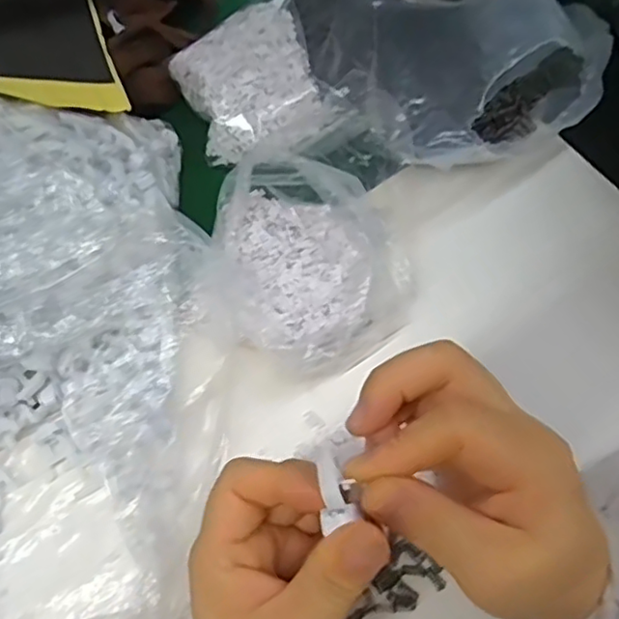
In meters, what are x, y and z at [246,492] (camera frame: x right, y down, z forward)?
(-0.023, 0.068, 0.226)

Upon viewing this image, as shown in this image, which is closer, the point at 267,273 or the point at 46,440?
the point at 46,440

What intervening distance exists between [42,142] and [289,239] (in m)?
0.149

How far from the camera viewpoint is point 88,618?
300mm

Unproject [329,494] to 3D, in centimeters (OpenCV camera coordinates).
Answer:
(0.7, 6.4, 21.1)

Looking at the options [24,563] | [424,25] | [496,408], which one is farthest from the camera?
[424,25]

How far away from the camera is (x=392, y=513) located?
0.211 m

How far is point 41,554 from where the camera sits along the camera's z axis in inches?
12.41

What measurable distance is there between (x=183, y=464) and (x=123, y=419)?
42mm

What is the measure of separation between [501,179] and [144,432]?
255 mm

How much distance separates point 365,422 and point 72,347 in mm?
187

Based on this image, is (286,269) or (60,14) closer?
(286,269)

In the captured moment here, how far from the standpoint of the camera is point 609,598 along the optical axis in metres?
0.232

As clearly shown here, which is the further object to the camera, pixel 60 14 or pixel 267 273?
pixel 60 14

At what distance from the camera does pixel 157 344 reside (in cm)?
33.7

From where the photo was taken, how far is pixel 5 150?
0.322m

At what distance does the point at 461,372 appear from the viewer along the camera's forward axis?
22.7 centimetres

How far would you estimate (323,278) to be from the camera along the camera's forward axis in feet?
1.176

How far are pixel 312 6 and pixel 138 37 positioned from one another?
121 mm

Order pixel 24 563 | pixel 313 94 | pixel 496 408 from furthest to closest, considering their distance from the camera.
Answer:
pixel 313 94 > pixel 24 563 > pixel 496 408

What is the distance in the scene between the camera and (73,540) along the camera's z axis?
317 mm

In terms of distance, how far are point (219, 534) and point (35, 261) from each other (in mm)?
170

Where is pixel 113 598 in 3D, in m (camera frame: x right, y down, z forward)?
(-0.101, 0.149, 0.306)
